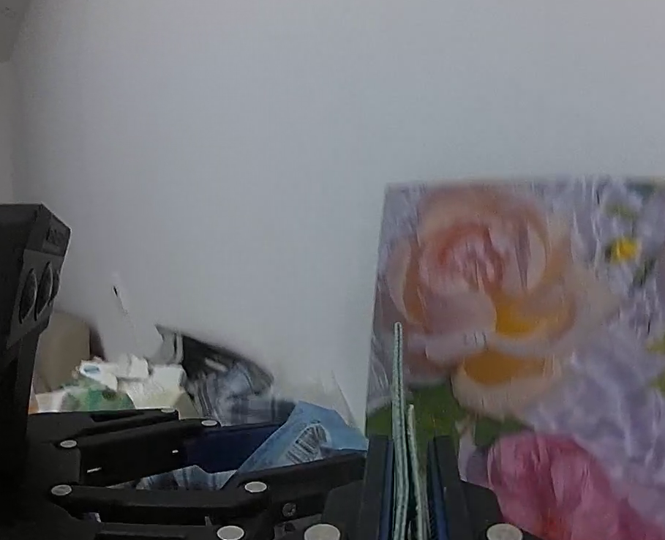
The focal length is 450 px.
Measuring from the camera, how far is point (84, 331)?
4.265 ft

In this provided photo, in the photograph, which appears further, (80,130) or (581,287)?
(80,130)

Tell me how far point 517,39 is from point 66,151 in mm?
1331

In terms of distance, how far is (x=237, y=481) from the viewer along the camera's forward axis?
129 millimetres

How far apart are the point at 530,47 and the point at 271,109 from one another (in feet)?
1.030

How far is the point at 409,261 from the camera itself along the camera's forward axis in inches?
14.69

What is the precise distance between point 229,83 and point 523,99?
1.329 ft

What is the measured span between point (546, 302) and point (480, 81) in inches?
7.70

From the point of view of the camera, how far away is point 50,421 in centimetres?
15.7

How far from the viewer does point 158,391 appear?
52.7 centimetres

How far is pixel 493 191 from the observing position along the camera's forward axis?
32.0 cm

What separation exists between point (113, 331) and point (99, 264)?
183 millimetres

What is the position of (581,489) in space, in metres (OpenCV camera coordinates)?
(0.166, 0.146, 0.243)

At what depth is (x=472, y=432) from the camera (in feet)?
1.024

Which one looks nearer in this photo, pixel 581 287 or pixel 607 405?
pixel 607 405

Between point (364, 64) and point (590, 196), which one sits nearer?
point (590, 196)

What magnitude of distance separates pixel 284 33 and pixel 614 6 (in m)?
0.363

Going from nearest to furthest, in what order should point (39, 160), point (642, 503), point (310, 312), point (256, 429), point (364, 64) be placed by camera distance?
point (256, 429)
point (642, 503)
point (364, 64)
point (310, 312)
point (39, 160)

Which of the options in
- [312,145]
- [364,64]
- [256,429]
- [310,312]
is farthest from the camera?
[310,312]

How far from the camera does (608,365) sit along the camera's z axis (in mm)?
243

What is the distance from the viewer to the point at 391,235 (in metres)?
0.392

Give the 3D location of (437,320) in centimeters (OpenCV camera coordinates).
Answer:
(8.3, 3.9, 34.6)

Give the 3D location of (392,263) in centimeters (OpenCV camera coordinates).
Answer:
(5.2, -0.6, 38.7)
